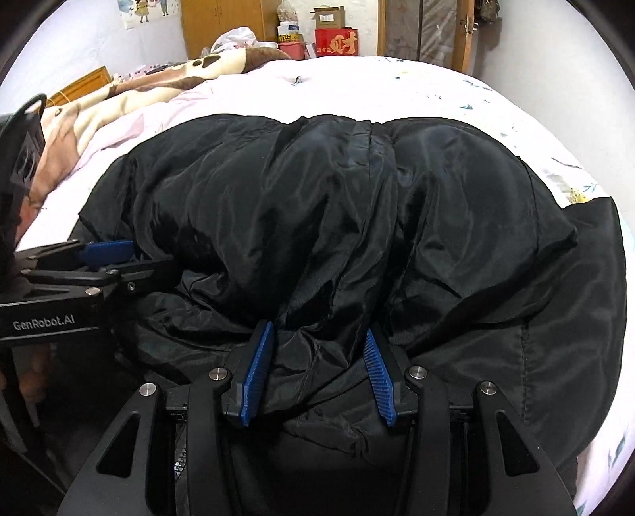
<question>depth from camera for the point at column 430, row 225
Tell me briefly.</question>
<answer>Maybe 10.0 cm.</answer>
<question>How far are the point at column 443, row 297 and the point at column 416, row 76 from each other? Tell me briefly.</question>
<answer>About 78.9 cm, straight-line.</answer>
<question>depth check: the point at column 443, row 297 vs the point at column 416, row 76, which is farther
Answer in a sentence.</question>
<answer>The point at column 416, row 76 is deeper.</answer>
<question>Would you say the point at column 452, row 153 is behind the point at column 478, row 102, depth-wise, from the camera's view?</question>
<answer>no</answer>
